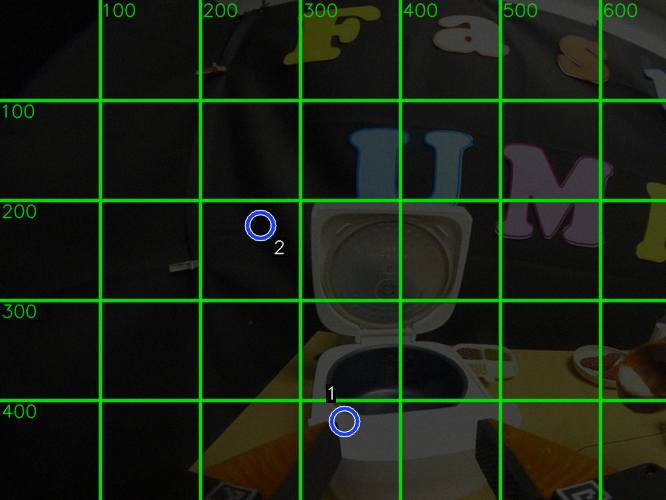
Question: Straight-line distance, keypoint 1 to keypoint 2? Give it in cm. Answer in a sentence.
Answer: Measured point to point, keypoint 1 and keypoint 2 are 73.3 cm apart.

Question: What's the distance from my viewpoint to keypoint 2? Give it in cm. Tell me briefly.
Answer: In camera coordinates, keypoint 2 has a depth of 90.1 cm.

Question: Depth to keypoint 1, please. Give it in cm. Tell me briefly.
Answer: Judging by eye, keypoint 1 is 26.0 cm from the camera.

